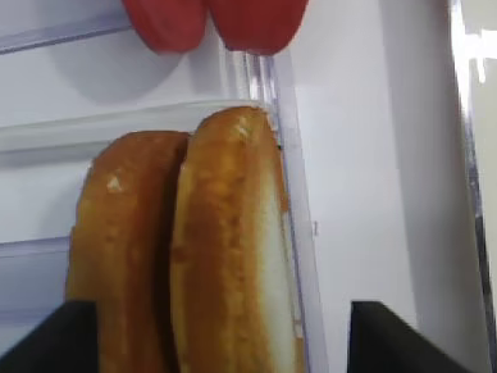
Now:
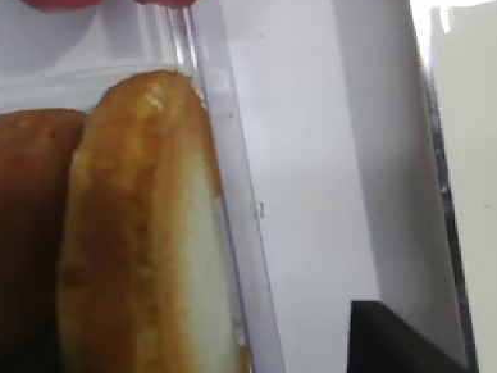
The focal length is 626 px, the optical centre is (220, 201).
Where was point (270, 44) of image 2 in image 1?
[331, 88]
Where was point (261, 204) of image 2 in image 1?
[316, 223]
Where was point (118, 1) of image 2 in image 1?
[204, 49]
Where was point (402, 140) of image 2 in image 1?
[441, 174]
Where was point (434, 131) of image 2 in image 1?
[470, 166]
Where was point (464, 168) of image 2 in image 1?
[493, 200]
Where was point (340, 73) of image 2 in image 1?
[389, 115]
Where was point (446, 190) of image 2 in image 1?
[478, 216]
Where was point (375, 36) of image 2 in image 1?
[422, 86]
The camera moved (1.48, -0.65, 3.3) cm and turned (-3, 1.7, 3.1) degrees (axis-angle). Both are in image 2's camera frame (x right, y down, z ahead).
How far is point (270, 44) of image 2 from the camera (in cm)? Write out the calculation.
Match in image 1: (331, 88)
Lens distortion: small
With the camera's turn undone = (331, 88) rotated by (3, -1.7, -3.1) degrees = (306, 49)
Shift in x = 306 − 270 = 36 px
Pixels from centre = 306 − 220 = 86 px
Depth = (focal length × move right − pixels from centre × move ahead) / shift = (626 × 1.48 − 86 × 3.3) / 36 = (926.48 − 283.8) / 36 = 642.68 / 36 = 17.9 cm
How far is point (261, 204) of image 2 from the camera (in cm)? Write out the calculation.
Match in image 1: (316, 223)
Lens distortion: small
With the camera's turn undone = (316, 223) rotated by (3, -1.7, -3.1) degrees = (297, 186)
Shift in x = 297 − 261 = 36 px
Pixels from centre = 297 − 220 = 77 px
Depth = (focal length × move right − pixels from centre × move ahead) / shift = (626 × 1.48 − 77 × 3.3) / 36 = (926.48 − 254.1) / 36 = 672.38 / 36 = 18.7 cm
